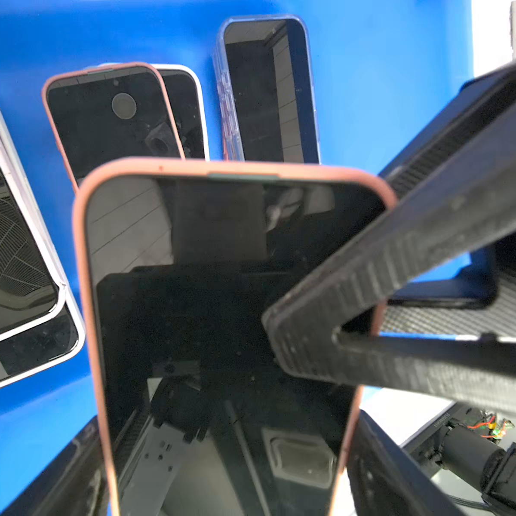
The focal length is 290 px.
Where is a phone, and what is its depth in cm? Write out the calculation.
Position in the image: (105, 104)
Edge pixels: (55, 136), (169, 100)
Apparent size = √((169 - 55)² + (136 - 100)²) = 120 px
True size ≈ 7.1 cm
Distance from the camera = focal length · true size / apparent size = 290 · 7.1 / 120 = 17.2 cm
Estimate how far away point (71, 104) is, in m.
0.167
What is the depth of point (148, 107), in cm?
18.3
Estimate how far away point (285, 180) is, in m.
0.066
